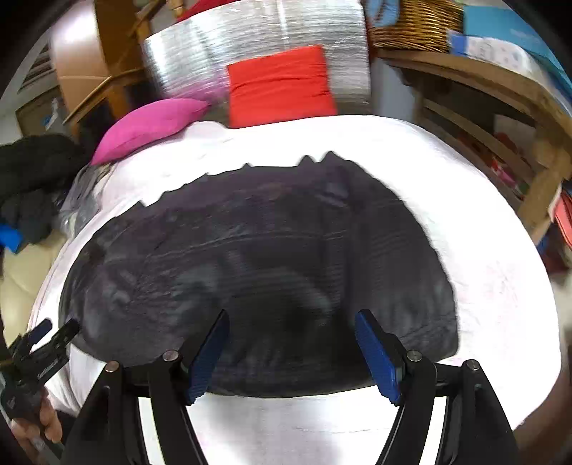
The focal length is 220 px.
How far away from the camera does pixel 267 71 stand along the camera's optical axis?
643 mm

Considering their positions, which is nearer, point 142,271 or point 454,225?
point 142,271

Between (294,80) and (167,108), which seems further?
(294,80)

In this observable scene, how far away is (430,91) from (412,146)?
639 mm

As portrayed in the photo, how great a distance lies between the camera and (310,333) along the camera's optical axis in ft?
0.436

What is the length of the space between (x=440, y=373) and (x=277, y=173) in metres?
0.303

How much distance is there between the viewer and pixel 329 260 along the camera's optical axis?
16.7 centimetres

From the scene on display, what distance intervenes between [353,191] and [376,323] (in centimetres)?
16.4

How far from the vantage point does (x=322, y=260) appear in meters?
0.167

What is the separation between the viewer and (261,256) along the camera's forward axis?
169 millimetres

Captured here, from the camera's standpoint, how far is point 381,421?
0.125 meters

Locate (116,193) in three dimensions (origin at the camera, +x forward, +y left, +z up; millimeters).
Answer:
(570, 605, 201)

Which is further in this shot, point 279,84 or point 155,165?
point 279,84

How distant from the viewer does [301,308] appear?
0.465 feet

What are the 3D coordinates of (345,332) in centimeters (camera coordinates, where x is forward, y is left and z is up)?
(13.1, -3.6, -5.2)

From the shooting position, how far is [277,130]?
55.5cm

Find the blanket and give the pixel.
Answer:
(493, 268)

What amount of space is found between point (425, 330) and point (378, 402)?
71mm
